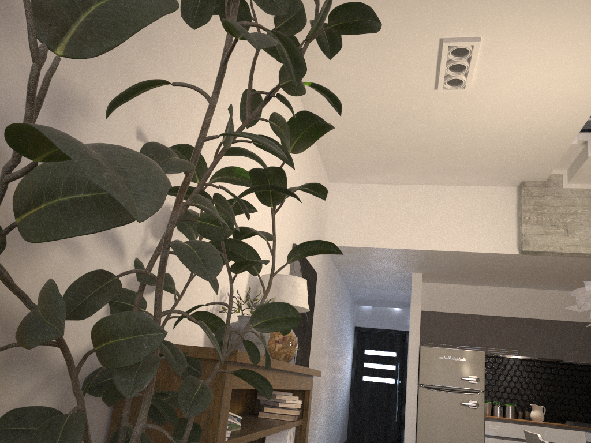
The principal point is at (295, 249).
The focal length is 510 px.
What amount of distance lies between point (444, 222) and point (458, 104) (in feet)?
6.28

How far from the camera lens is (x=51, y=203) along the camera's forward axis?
67 cm

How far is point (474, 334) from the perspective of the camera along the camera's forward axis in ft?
23.3

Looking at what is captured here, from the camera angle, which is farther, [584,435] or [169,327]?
[584,435]

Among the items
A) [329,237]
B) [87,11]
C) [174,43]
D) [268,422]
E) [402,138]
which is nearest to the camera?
[87,11]

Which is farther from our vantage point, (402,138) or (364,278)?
(364,278)

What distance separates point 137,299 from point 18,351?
1.21ft

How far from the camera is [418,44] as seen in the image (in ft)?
12.2

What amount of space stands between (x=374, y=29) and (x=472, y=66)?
109 inches

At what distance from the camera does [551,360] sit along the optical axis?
7071mm

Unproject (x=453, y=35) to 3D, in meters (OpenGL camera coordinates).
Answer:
(1.12, 1.51, -3.60)

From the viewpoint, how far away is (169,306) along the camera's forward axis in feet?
7.39

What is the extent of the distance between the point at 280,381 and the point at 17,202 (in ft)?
6.74

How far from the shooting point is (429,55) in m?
3.85

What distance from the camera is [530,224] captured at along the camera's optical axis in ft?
18.7

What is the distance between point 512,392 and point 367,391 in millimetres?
3631

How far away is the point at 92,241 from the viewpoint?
5.52 feet

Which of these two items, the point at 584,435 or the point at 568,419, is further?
the point at 568,419

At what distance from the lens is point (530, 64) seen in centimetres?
382

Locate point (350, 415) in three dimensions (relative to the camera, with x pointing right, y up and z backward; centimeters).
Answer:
(109, -330, -1017)

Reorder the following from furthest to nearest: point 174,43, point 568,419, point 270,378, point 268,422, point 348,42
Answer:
point 568,419, point 348,42, point 268,422, point 270,378, point 174,43

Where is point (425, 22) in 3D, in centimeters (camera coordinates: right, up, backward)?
(89, 156, -351)

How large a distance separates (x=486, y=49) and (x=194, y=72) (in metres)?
2.37
